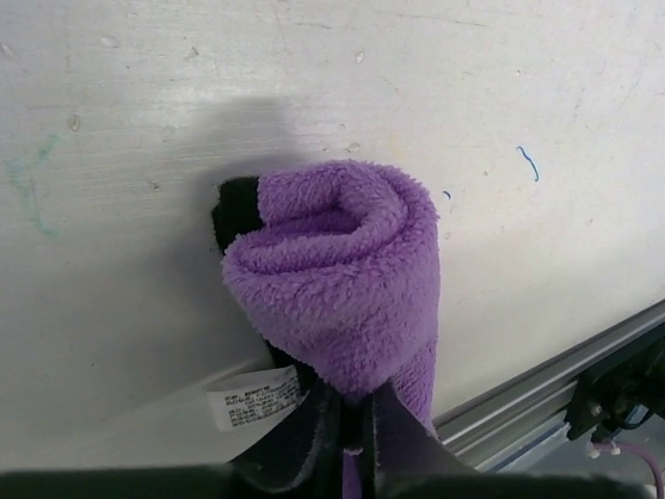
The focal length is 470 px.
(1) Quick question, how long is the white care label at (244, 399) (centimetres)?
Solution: 3.0cm
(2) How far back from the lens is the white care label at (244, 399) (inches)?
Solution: 6.3in
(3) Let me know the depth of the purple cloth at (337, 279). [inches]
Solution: 3.7in
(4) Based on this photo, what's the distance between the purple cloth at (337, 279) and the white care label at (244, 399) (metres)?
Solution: 0.086m
